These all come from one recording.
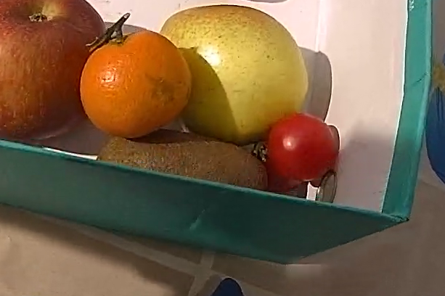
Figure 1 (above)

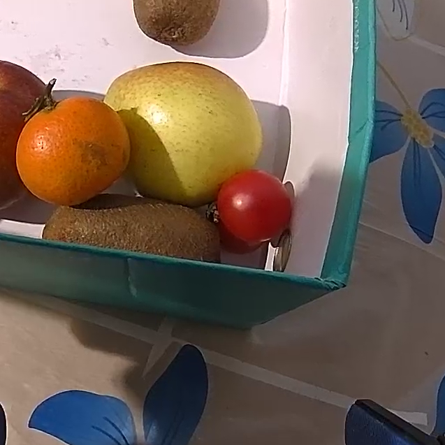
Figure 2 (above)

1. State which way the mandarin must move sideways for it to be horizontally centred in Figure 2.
Right.
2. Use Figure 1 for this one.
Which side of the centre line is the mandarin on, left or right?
Left.
